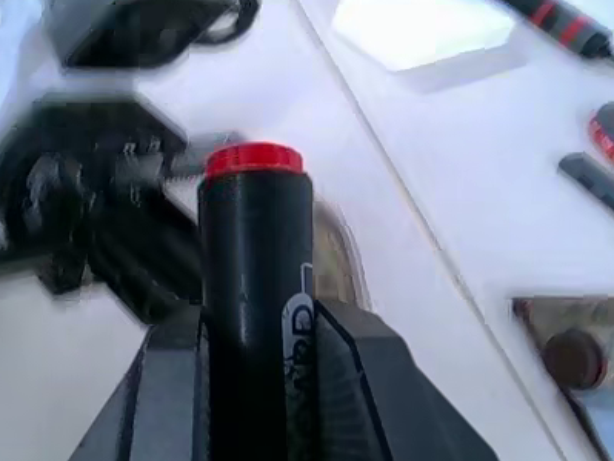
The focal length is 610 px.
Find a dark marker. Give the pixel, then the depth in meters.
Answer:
[253, 246], 0.092 meters

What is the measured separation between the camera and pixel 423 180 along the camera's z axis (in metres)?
0.443

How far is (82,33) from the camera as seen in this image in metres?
0.158

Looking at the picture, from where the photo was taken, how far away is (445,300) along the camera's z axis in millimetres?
353

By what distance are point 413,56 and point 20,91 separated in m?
0.432

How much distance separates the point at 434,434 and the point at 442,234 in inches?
13.48

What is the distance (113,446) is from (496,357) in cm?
29.6

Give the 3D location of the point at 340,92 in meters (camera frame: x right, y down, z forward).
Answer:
(0.026, -0.109, 0.502)

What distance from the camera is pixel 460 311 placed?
0.350 metres

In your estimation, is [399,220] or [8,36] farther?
[399,220]

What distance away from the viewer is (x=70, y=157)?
17.6 centimetres

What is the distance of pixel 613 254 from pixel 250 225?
41.2 cm

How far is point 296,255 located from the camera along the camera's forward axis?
0.094m

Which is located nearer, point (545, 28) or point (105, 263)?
point (105, 263)

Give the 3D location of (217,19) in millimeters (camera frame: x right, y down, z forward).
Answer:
(-25, -59, 172)

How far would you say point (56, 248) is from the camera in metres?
0.172

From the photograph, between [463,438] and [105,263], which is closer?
[463,438]

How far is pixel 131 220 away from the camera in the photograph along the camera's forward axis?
173mm
